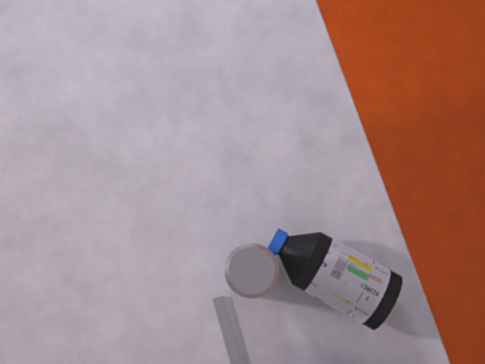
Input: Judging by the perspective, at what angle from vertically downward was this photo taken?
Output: 11°.
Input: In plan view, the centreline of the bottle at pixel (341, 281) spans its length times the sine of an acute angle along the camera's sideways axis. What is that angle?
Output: 63°.
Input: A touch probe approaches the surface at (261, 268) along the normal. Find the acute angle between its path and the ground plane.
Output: 90°.
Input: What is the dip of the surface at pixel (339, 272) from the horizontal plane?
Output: 1°.
